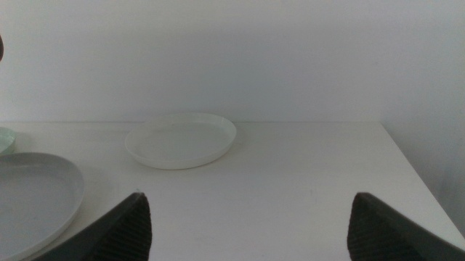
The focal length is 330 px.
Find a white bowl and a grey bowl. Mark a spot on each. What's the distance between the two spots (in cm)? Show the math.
White bowl: pixel (182, 140), depth: about 58.0 cm
Grey bowl: pixel (29, 196), depth: about 43.8 cm
Difference across the image: about 19.7 cm
Depth difference = 58.0 - 43.8 = 14.2 cm
Straight-line distance = sqrt(difference across the image^2 + depth difference^2) = sqrt(19.7^2 + 14.2^2) = 24.3 cm
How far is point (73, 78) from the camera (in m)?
0.636
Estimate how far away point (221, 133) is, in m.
0.591
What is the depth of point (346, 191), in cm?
43.1
